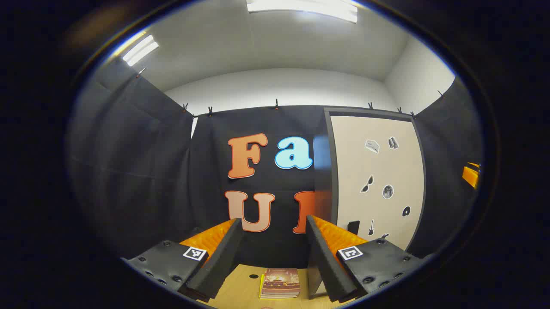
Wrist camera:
(1) In terms of distance to the camera, which is greater: the point at (212,103) or the spot @ (378,180)?
Solution: the point at (212,103)
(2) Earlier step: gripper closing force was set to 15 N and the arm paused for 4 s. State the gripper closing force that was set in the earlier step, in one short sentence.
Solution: The gripper closing force was set to 15 N.
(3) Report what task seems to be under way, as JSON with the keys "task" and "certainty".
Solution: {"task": "possibly reaching toward or moving a pale panel in front of a dark curtain", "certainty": "low"}
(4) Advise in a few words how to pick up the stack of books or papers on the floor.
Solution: Grip both sides, keep it level
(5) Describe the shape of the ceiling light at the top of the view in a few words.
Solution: Long and rectangular
